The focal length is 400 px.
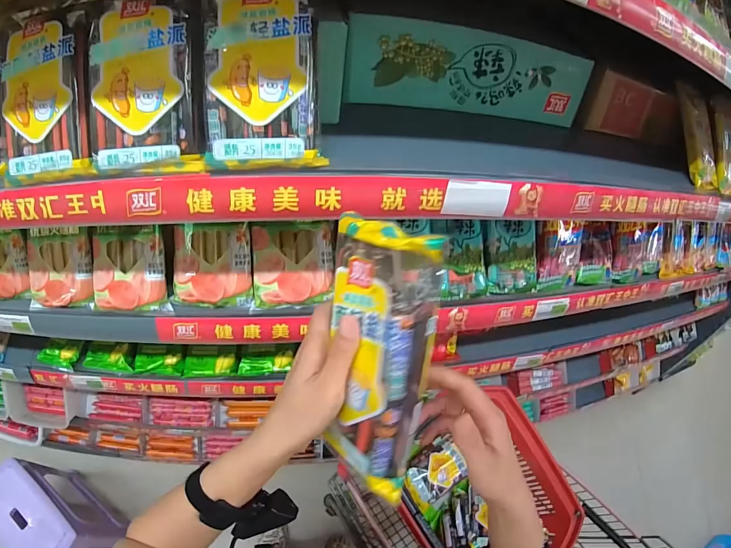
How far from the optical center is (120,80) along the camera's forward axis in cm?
27.6

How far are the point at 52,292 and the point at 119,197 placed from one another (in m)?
0.272

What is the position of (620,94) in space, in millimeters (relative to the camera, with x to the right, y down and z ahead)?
(427, -269, 500)

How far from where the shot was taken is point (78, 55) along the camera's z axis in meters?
0.268

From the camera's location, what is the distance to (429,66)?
0.433 metres

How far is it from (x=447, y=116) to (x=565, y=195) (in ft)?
0.625

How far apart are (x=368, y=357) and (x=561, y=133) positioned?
0.486m

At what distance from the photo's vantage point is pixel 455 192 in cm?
39.9

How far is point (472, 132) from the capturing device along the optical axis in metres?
0.529

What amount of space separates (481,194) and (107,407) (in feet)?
3.226

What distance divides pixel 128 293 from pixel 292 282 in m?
0.230

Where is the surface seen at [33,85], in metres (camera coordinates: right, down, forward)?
(-0.308, -0.178, 0.249)

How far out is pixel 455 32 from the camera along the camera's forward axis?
0.405m

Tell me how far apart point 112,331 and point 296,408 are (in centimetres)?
38.9

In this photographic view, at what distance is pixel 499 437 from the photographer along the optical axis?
29.9 centimetres

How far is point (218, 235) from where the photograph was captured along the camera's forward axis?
51.4 cm

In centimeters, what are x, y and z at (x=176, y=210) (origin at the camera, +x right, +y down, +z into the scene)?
(-17.6, -5.8, 34.2)

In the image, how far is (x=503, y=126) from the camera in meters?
0.527
